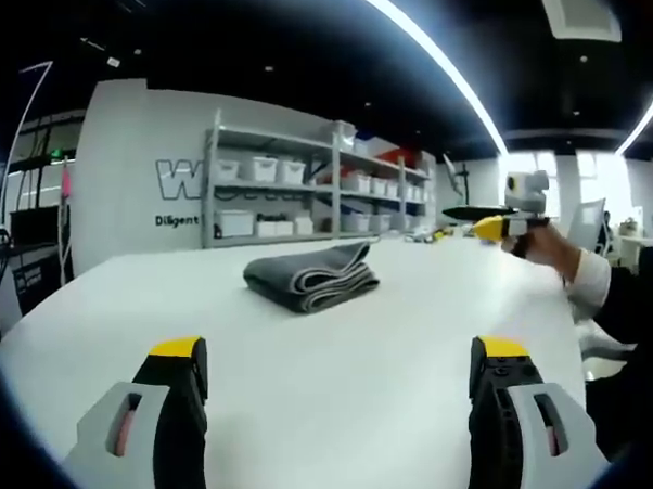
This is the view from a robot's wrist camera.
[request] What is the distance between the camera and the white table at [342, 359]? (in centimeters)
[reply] 18.5
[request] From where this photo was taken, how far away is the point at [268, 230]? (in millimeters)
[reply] 2670
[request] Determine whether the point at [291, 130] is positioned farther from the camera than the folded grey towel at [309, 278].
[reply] yes
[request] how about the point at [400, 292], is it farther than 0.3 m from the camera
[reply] yes
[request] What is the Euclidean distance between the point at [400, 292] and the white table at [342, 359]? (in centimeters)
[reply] 22.0
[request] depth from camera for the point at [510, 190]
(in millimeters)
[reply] 280
